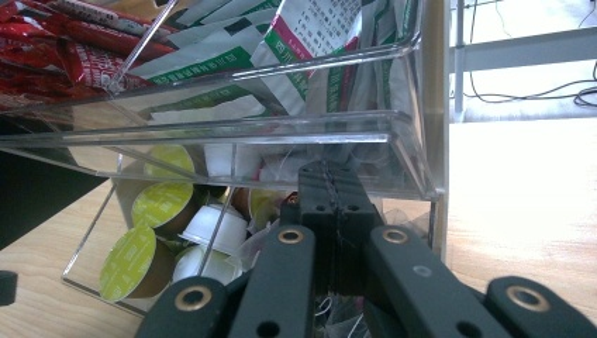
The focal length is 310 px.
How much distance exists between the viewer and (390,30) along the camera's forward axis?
4.36 inches

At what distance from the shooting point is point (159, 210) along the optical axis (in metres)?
0.232

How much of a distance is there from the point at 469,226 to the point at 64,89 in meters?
0.315

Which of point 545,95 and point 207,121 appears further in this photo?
point 545,95

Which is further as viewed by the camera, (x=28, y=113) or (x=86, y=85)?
(x=28, y=113)

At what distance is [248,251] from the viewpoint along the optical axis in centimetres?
21.2

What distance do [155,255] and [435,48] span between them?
199mm

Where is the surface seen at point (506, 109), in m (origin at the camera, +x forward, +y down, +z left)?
(1.641, -0.328, -1.131)

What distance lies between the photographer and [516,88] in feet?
5.709

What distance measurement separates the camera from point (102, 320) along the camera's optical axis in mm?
293

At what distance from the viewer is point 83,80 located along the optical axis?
0.437ft

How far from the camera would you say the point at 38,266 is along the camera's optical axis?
0.400 m

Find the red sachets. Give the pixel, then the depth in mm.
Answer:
[42, 48], 139 mm

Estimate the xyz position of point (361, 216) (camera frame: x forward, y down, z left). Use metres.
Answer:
(0.082, 0.012, -0.017)

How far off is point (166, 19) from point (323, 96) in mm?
113

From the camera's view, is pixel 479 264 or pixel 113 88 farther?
pixel 479 264

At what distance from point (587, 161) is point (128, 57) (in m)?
0.412

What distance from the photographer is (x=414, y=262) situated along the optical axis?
0.064 meters
